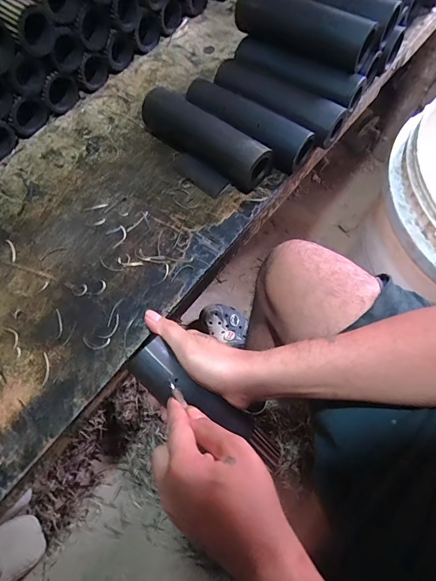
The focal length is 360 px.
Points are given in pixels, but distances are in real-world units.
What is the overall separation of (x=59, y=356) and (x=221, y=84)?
0.399 metres

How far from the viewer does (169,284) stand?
0.407 meters

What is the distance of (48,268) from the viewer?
41.9 centimetres

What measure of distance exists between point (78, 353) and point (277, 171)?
1.053 ft

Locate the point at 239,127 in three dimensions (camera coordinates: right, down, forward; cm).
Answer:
(2.7, -20.3, 44.6)

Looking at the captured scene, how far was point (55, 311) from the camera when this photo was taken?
397 mm

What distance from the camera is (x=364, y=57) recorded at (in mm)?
455

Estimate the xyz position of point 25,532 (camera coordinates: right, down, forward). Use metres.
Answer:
(-0.382, 0.478, 0.710)

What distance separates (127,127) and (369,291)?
1.284 ft

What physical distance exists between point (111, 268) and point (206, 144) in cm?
19.4

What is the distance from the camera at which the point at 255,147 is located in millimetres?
416

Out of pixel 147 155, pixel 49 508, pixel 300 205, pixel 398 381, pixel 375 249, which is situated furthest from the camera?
pixel 300 205

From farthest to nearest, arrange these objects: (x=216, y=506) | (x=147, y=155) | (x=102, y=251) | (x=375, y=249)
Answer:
(x=375, y=249) > (x=147, y=155) > (x=102, y=251) > (x=216, y=506)

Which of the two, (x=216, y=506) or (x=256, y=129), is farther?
(x=256, y=129)

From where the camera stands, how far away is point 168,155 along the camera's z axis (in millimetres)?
481

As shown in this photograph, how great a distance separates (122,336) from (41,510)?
64.2cm

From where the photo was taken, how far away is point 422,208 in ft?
1.591

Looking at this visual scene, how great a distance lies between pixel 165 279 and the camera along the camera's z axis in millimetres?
409

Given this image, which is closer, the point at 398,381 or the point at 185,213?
the point at 398,381

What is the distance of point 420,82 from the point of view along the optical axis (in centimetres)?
85.7

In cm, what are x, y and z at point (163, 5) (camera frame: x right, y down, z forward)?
(-8.3, -43.4, 54.5)

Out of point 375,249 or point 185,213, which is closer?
point 185,213

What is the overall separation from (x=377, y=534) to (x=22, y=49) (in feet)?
2.086
